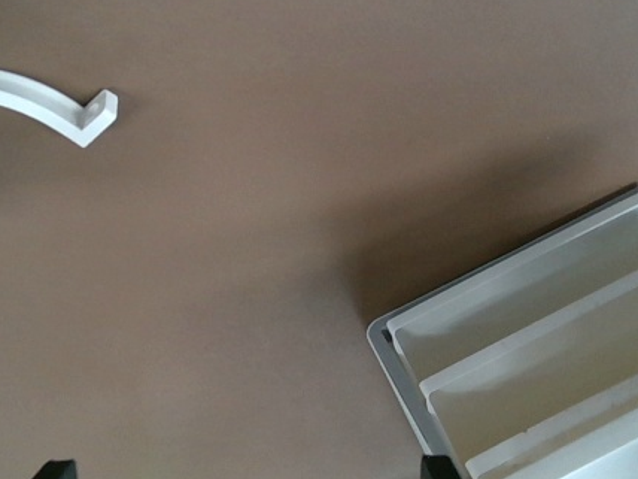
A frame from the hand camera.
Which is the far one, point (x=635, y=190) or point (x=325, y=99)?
Point (x=635, y=190)
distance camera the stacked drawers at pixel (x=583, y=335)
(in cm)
43 cm
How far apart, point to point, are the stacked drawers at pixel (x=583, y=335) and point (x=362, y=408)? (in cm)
22 cm
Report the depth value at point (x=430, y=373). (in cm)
44 cm
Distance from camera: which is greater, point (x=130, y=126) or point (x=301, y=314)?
Point (x=301, y=314)
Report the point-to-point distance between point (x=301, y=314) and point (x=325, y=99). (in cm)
18 cm
